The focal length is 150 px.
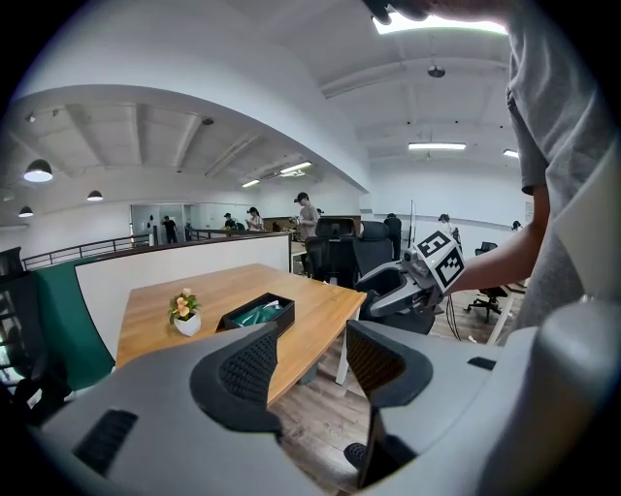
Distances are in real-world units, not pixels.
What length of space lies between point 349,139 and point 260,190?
4576 millimetres

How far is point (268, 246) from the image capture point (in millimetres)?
1442

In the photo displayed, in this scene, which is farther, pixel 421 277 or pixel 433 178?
pixel 433 178

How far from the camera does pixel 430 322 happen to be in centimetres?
86.2

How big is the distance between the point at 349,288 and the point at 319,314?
2.875 ft

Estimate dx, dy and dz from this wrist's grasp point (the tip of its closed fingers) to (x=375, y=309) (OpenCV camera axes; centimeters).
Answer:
(10.0, 4.9, 11.3)

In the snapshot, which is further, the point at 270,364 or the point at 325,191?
the point at 325,191

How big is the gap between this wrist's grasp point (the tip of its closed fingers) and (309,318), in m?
0.49

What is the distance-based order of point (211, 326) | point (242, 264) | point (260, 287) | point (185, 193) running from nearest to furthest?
point (211, 326)
point (260, 287)
point (242, 264)
point (185, 193)

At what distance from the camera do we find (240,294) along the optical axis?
718 mm

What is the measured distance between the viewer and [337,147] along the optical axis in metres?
2.42

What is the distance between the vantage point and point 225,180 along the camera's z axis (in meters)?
5.58

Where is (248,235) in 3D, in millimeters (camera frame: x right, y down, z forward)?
(-575, -118, 1300)

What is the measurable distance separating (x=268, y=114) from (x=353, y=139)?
2598 millimetres

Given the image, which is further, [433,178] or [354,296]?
[433,178]

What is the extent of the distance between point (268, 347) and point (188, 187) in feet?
22.67

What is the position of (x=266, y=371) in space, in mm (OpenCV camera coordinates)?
(-33, 92, 88)

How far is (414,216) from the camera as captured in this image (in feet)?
11.33

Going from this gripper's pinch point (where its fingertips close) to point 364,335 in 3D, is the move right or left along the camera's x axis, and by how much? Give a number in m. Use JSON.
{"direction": "right", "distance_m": 0.029}

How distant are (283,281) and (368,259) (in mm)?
674

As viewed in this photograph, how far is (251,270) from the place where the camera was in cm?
110.8

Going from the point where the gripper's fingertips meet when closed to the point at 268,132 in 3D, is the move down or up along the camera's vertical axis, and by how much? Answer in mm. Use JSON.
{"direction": "up", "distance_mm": 1390}

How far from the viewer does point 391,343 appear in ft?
0.23

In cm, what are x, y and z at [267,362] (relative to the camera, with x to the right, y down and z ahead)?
(-3.2, 8.6, 9.0)

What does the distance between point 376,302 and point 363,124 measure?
402.5 centimetres

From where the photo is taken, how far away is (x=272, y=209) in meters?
6.11

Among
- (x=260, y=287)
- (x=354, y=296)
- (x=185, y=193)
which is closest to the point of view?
(x=354, y=296)
